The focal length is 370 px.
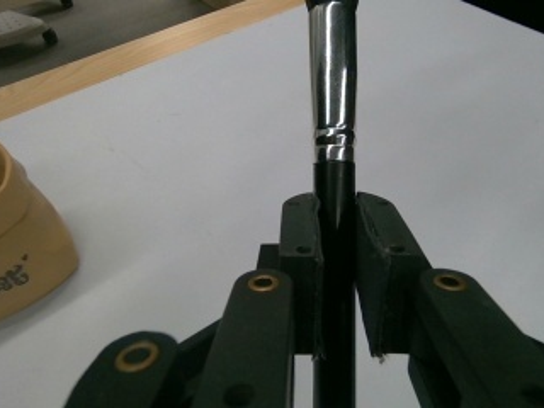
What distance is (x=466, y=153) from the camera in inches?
11.15

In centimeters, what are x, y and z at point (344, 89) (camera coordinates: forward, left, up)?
(8.7, -1.7, 2.7)

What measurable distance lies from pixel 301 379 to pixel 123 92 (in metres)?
0.30

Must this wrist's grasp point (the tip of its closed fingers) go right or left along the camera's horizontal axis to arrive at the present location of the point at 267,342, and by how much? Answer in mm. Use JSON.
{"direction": "left", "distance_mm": 18}

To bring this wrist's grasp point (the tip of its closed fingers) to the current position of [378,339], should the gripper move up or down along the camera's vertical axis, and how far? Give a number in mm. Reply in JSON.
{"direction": "down", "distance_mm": 21}

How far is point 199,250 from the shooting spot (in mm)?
244

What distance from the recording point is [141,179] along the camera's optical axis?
28.7 centimetres

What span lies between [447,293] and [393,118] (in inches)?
10.81

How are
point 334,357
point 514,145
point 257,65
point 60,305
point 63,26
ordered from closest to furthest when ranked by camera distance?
point 334,357 → point 60,305 → point 514,145 → point 257,65 → point 63,26

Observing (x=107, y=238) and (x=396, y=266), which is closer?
(x=396, y=266)

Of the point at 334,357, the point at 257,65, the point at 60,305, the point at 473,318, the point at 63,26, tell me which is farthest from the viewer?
the point at 63,26

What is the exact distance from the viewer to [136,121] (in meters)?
0.33

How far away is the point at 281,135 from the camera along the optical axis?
30.8 centimetres

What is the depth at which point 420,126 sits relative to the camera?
1.003 feet

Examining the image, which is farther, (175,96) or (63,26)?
(63,26)

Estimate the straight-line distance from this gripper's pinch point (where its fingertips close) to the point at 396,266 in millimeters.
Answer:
41

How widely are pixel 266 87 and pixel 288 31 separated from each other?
109 millimetres

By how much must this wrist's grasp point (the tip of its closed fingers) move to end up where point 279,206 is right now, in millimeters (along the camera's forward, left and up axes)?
(150, 12, 6)

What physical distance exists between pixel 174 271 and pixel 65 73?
0.31m

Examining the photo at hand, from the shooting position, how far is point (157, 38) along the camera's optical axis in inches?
17.98

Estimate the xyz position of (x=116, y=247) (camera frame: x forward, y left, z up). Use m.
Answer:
(0.250, 0.102, -0.029)

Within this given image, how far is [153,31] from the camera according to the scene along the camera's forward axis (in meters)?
1.66

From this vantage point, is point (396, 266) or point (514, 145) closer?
point (396, 266)

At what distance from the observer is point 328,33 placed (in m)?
0.09

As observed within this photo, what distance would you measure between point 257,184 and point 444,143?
6.14 inches

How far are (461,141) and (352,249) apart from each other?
25.1 centimetres

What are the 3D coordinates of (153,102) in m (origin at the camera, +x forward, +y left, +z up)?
(0.345, 0.107, 0.092)
